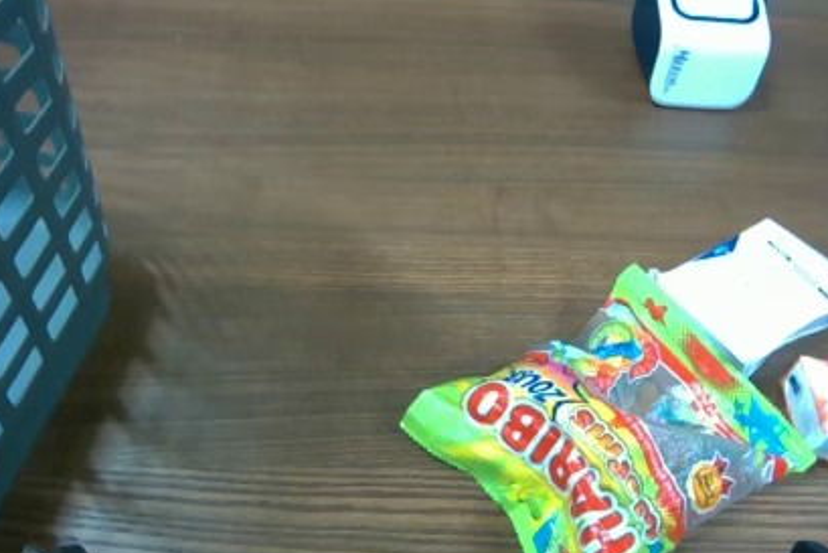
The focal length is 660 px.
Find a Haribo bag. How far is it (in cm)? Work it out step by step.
Position in the image: (614, 436)
Edge pixels: (541, 347), (679, 540)
Size in pixels = sqrt((679 - 541)**2 + (540 - 347)**2) = 237 px
Physical size ~ 11.3 cm
Depth = focal length * physical size / size in pixels = 660 * 11.3 / 237 = 31.5 cm
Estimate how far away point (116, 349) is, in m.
0.359
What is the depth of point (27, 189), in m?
0.259
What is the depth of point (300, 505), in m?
0.317
